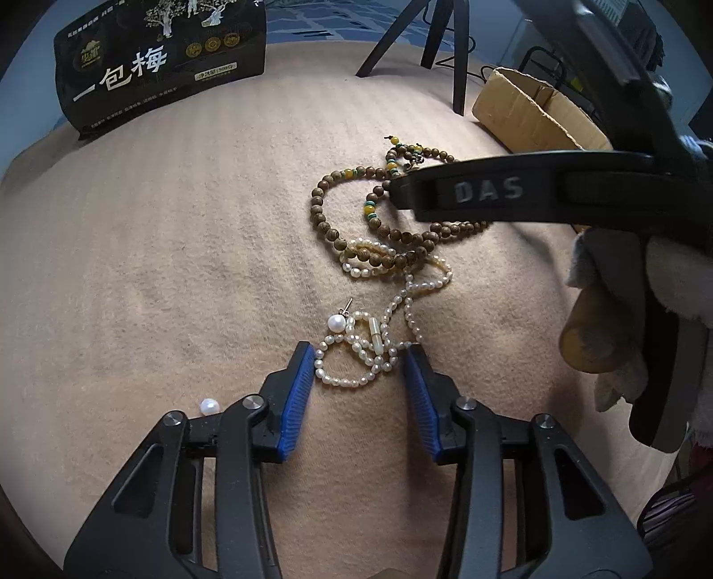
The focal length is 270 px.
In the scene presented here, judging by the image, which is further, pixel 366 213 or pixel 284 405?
pixel 366 213

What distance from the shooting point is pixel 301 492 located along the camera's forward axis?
0.089 meters

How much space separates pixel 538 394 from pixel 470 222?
0.371 ft

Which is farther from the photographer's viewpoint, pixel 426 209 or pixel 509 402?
pixel 509 402

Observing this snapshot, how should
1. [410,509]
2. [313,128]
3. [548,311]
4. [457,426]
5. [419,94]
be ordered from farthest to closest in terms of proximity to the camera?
1. [419,94]
2. [313,128]
3. [548,311]
4. [410,509]
5. [457,426]

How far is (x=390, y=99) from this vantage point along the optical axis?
0.730 ft

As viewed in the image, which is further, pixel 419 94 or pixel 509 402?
pixel 419 94

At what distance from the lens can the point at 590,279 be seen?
0.286ft

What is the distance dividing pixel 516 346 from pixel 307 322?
11.3 centimetres

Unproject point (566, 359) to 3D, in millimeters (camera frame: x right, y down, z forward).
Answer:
(95, 36, 95)

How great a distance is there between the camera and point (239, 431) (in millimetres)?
62

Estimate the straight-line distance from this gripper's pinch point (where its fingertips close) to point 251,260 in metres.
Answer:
0.070

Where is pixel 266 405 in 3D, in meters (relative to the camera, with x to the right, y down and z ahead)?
(-0.028, 0.038, 0.075)

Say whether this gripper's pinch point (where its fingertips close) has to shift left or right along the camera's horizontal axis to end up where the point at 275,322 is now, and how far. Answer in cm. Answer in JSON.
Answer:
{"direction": "left", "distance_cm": 3.7}

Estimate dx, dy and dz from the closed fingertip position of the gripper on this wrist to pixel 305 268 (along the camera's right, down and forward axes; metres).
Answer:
(-0.025, -0.041, 0.004)

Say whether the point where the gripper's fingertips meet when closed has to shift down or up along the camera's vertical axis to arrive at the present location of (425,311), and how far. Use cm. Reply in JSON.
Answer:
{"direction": "up", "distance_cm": 2.0}

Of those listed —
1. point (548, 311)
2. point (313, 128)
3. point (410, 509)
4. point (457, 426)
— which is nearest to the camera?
point (457, 426)

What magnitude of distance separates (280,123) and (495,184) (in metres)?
0.180

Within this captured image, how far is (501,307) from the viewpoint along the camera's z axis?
0.462 ft

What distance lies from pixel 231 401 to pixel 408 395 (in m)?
0.079

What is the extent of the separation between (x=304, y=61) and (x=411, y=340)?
328mm

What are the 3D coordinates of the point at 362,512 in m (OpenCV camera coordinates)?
(0.002, 0.101, 0.088)

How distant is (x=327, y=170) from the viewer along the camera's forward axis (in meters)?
0.165

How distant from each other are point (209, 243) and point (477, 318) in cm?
14.9

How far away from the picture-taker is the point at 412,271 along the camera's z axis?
0.143 metres

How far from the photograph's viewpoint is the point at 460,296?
0.140m

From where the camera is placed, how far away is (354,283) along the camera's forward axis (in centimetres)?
13.4
